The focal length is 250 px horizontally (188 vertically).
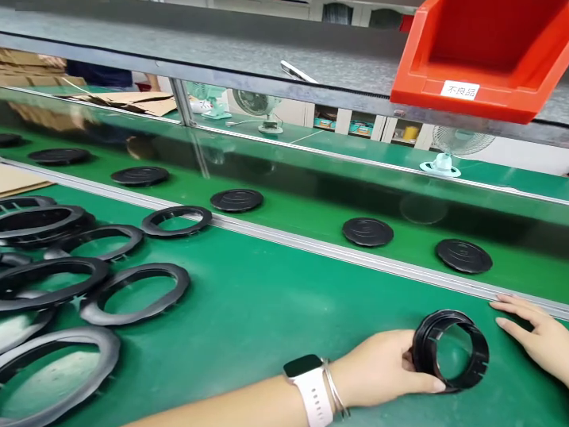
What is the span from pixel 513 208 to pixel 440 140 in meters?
0.453

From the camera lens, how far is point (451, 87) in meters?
0.215

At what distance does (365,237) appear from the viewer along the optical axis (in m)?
0.522

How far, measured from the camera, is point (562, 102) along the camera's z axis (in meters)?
0.237

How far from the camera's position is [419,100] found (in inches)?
9.20

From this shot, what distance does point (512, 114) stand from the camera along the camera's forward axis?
19.6 cm

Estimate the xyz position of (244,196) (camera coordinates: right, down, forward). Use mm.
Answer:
(-93, -55, 667)

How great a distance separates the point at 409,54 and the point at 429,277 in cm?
45.0

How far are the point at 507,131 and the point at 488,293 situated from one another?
38.6 cm

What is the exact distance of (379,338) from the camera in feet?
0.966

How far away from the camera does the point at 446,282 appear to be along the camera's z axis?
0.409 meters

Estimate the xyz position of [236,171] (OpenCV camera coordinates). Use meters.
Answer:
(-0.246, -0.310, 1.474)

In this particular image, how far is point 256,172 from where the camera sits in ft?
4.466

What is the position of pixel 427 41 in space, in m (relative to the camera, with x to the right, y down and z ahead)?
(0.188, -0.312, 0.281)

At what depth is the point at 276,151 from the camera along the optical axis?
137.9 centimetres
